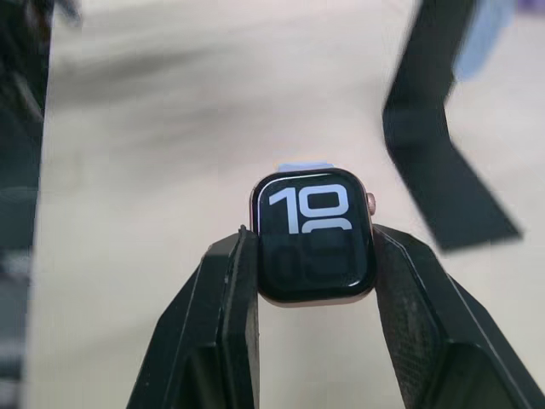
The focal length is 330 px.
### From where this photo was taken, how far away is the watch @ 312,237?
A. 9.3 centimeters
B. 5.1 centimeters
A

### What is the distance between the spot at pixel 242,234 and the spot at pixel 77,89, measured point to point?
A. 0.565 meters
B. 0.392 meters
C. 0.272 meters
C

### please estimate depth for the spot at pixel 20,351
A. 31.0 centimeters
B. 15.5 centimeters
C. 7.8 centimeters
B

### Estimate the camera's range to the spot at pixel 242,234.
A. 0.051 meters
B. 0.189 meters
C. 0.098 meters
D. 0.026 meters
C

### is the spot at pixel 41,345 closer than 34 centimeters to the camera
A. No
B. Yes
B

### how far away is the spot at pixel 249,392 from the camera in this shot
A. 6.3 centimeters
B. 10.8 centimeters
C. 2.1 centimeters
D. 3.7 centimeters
A

